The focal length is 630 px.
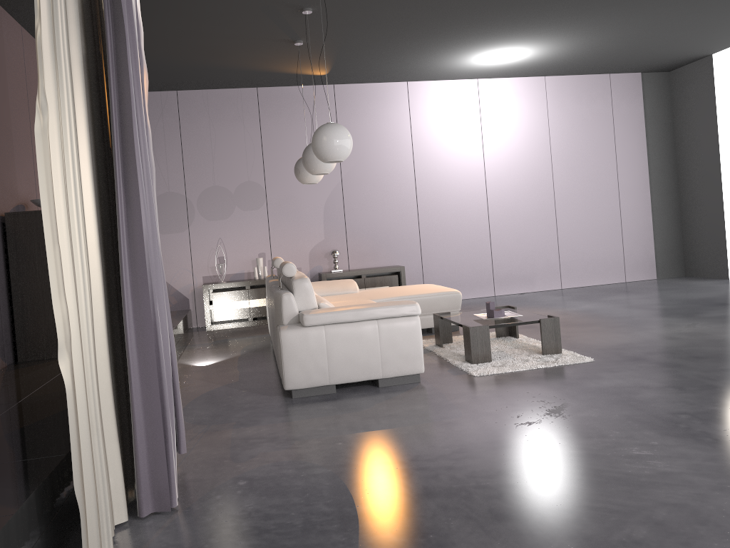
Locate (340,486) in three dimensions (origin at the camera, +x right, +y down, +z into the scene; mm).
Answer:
(-100, 988, 2558)

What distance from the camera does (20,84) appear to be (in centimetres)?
518

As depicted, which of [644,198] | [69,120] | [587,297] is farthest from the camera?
[644,198]

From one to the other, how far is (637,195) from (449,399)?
6.61 meters

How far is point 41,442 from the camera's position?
2481 mm

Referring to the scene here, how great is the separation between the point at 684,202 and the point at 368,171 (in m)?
4.66

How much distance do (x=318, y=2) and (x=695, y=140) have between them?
6140 mm

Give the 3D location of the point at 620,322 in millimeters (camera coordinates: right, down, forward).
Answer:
(2353, 737, 5815)

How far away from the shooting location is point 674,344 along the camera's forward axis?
469 centimetres

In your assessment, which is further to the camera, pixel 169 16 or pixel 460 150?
pixel 460 150

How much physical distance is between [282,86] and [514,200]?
3508 mm

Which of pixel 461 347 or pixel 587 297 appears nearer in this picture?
pixel 461 347

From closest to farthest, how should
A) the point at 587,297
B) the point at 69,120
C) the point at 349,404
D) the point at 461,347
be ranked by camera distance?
the point at 69,120
the point at 349,404
the point at 461,347
the point at 587,297

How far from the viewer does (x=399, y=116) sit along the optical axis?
848cm

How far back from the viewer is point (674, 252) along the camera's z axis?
925 centimetres

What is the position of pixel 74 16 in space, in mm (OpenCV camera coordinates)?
(-1071, -835, 2328)

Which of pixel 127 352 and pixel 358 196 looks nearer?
pixel 127 352

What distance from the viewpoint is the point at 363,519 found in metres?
2.25

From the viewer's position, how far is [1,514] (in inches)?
71.0

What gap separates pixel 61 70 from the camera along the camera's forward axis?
211 cm

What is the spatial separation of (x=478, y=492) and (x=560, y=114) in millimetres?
7440

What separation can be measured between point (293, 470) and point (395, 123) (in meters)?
6.29

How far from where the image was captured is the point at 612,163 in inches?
356
